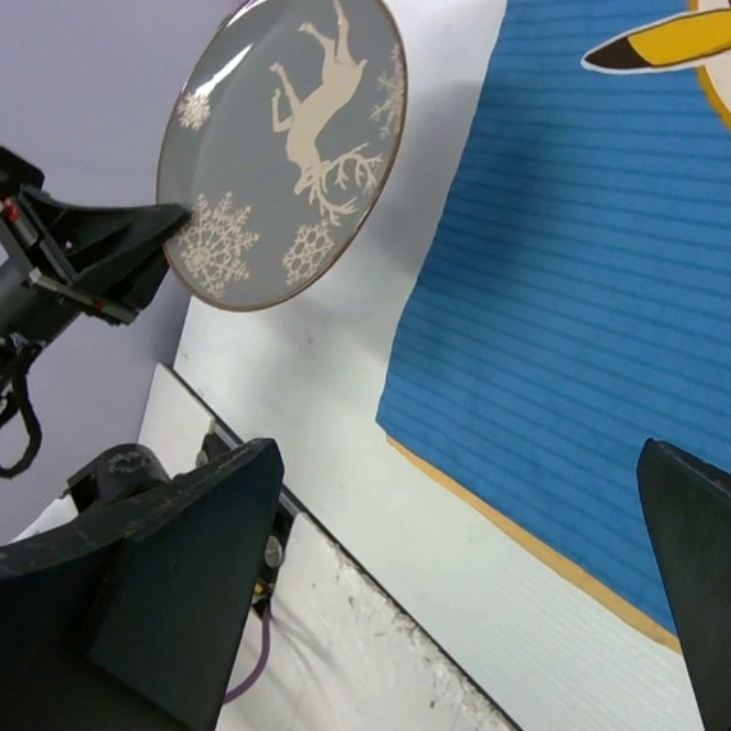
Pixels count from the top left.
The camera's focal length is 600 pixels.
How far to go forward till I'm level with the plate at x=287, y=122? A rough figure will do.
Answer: Around 27 centimeters.
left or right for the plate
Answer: Left.
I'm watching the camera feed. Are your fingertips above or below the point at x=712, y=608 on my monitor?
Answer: Above.
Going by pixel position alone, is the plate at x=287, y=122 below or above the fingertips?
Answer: Above.
